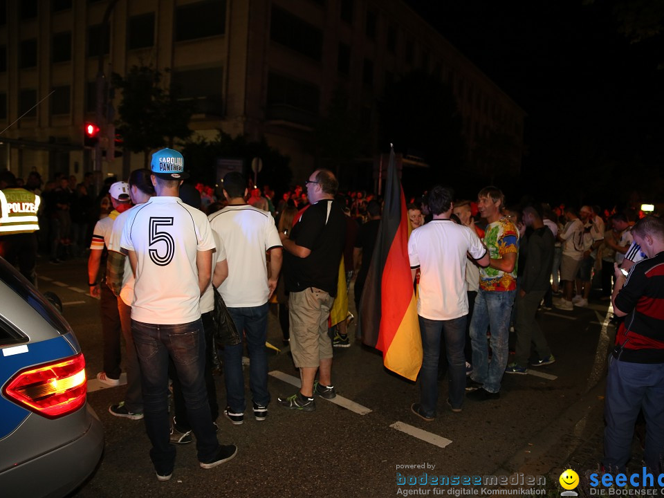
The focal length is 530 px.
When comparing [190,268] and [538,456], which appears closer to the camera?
[190,268]

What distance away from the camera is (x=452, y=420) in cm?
461

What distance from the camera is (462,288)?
4.47m

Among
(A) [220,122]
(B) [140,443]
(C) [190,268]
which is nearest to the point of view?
(C) [190,268]

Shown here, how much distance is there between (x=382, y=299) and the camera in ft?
15.3

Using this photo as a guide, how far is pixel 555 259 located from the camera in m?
10.7

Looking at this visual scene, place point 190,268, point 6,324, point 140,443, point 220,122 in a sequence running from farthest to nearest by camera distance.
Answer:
point 220,122 > point 140,443 > point 190,268 > point 6,324

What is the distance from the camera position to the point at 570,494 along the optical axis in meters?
2.94

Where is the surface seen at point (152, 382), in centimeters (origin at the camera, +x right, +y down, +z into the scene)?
(-113, 84, 335)

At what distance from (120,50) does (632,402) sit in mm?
33949

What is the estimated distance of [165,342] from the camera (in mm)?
3305

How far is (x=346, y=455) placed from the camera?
3.89 metres

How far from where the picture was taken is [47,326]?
2612 mm

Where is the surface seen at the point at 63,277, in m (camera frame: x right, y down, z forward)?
(-5.29, 0.55, 10.53)

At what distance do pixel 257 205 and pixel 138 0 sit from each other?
27467 mm

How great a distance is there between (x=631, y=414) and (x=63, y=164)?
127 feet

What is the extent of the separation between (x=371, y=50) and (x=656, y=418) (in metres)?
37.0

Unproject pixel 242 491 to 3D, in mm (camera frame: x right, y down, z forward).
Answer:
(-567, 1536, 3357)

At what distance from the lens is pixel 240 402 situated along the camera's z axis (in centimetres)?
436

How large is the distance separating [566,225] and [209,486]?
8.67 metres

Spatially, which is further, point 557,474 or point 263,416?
point 263,416

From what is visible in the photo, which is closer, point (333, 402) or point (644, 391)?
point (644, 391)

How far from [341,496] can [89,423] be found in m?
1.58
